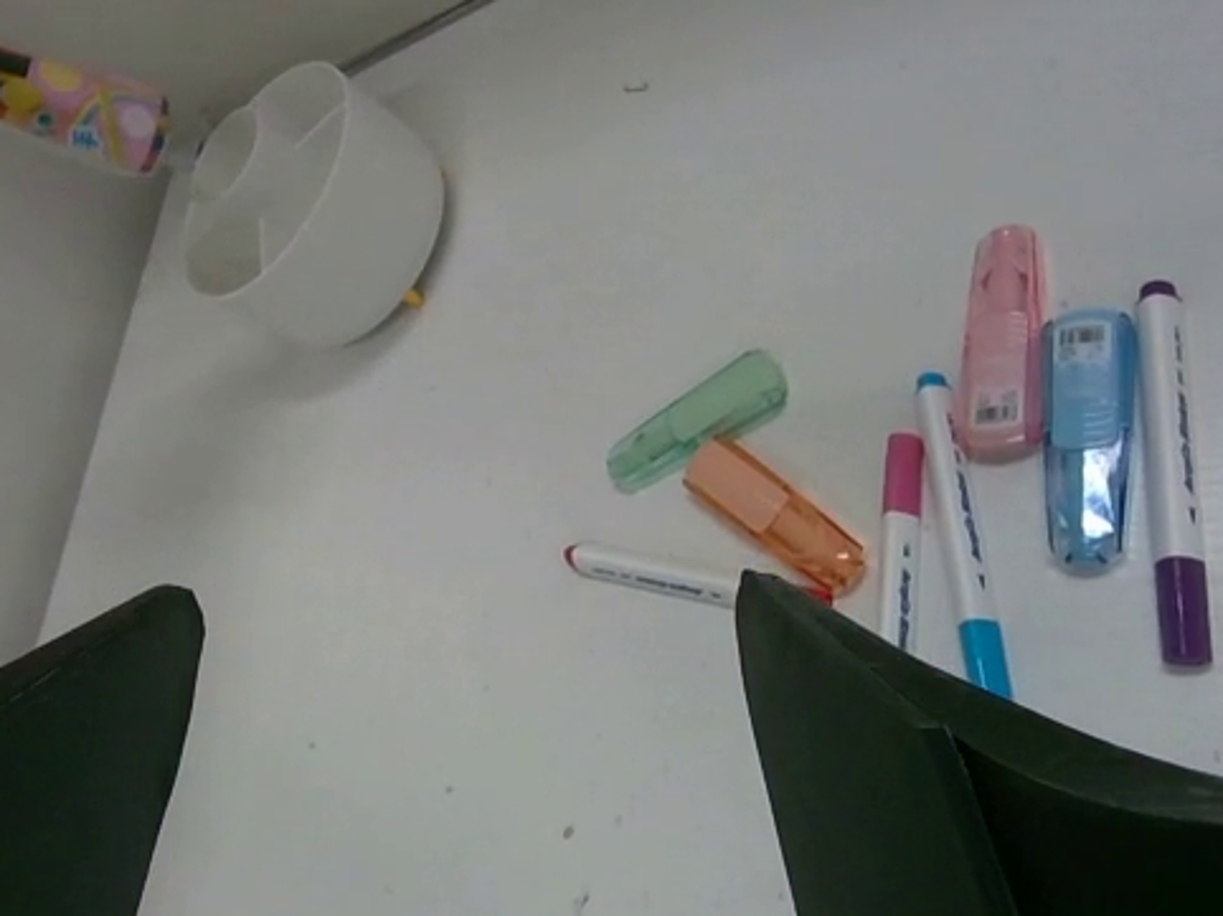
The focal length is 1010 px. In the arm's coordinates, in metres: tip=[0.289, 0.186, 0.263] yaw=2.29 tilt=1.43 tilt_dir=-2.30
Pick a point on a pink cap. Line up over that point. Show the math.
Pink cap: at (907, 450)
Where the gripper would land: (990, 817)
Error right in the picture ≈ 0.005 m (measured parallel to the ground, though from here the point appears left of the landing spot)
Error up in the picture ≈ 0.124 m
Picture right, in the arm's axes = (cos(yaw), sin(yaw)) = (cos(2.29), sin(2.29)) = (-0.659, 0.752)
Picture up, in the arm's axes = (-sin(yaw), cos(yaw)) = (-0.752, -0.659)
Move = error right × picture right + error up × picture up = 0.005 × (-0.659, 0.752) + 0.124 × (-0.752, -0.659) = (-0.097, -0.078) m
New position = tip + move = (0.289, 0.186) + (-0.097, -0.078) = (0.192, 0.108) m
Length of the move = √((-0.097)² + (-0.078)²) = 0.124 m
Lined up before the move (within 0.02 m)? 0.124 ≥ 0.02, so no
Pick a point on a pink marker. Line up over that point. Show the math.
Pink marker: at (1000, 399)
Where the gripper would land: (990, 817)
Error right in the picture ≈ 0.040 m
Error up in the picture ≈ 0.127 m
Picture right, in the arm's axes = (cos(yaw), sin(yaw)) = (cos(2.29), sin(2.29)) = (-0.659, 0.752)
Picture up, in the arm's axes = (-sin(yaw), cos(yaw)) = (-0.752, -0.659)
Move = error right × picture right + error up × picture up = 0.040 × (-0.659, 0.752) + 0.127 × (-0.752, -0.659) = (-0.122, -0.054) m
New position = tip + move = (0.289, 0.186) + (-0.122, -0.054) = (0.167, 0.132) m
Length of the move = √((-0.122)² + (-0.054)²) = 0.133 m
Lined up before the move (within 0.02 m)? 0.133 ≥ 0.02, so no
